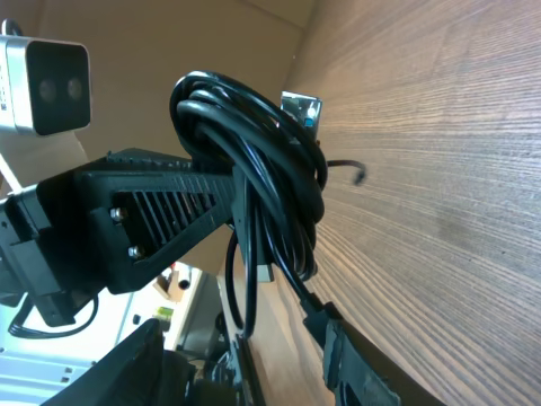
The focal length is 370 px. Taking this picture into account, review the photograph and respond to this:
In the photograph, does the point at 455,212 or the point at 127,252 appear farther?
the point at 455,212

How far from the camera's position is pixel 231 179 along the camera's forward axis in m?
0.158

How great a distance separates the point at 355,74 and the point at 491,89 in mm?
261

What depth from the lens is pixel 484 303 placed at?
0.220m

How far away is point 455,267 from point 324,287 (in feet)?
0.587

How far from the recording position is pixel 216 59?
866 mm

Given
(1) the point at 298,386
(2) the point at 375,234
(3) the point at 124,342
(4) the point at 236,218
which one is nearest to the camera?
(3) the point at 124,342

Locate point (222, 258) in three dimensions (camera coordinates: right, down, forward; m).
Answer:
(-0.129, 0.149, 0.971)

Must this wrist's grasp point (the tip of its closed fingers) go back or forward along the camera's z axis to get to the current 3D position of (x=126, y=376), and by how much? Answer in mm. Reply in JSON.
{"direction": "back", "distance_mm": 29}

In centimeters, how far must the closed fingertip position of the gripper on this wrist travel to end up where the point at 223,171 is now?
8.4

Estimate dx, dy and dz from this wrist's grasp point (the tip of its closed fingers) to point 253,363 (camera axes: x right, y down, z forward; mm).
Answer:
(-20, 198, 434)

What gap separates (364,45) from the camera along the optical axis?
50.9 centimetres

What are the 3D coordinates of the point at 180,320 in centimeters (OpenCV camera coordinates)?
(-50.6, 66.2, 202.6)

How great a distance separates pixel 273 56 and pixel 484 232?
29.80 inches

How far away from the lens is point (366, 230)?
1.185 feet

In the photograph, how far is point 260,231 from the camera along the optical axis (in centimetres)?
13.3

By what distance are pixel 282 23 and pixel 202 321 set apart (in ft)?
5.651

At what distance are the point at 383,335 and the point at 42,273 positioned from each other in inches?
9.65

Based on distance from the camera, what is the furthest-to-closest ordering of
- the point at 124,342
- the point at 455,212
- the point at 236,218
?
the point at 455,212 > the point at 236,218 > the point at 124,342

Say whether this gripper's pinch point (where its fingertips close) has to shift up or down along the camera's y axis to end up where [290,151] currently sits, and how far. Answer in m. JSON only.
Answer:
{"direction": "up", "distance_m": 0.052}

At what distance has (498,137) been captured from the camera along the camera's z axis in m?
0.248

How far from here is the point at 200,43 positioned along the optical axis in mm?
854

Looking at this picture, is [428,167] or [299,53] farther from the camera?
[299,53]

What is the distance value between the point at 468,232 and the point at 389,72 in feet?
0.781

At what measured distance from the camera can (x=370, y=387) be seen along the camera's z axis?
0.067 meters

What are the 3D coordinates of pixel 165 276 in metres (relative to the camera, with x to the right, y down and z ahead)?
(-0.609, 0.425, 2.070)

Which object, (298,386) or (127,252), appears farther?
(298,386)
